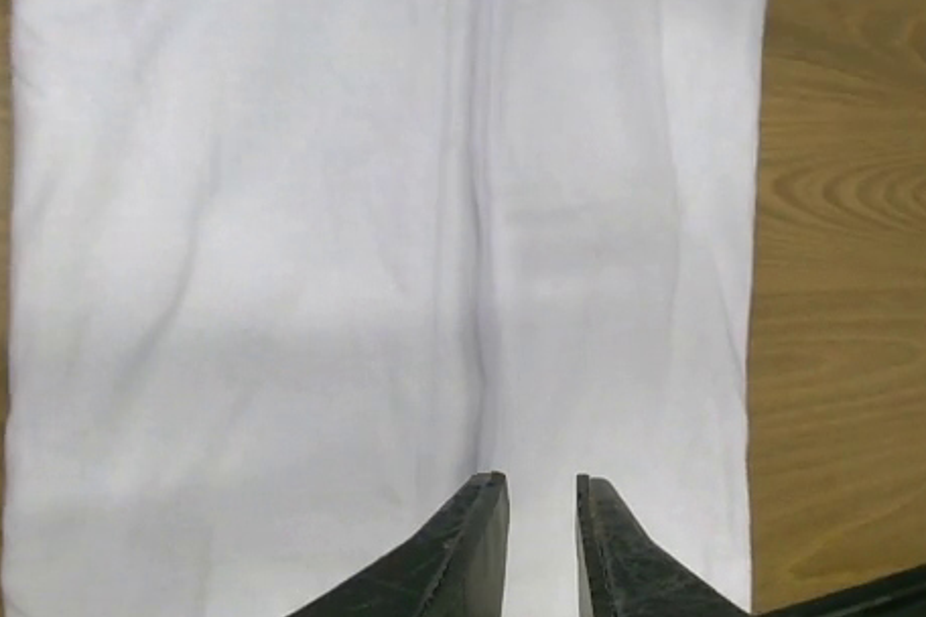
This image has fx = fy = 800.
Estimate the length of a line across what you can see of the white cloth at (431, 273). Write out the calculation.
Physical span ≈ 24.7 cm
Edges: (15, 266), (748, 279)
Span in pixels = sqrt((748 - 15)^2 + (279 - 266)^2) = 733 px
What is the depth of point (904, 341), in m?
0.38
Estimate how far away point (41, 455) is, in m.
0.21
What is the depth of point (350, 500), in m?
0.25
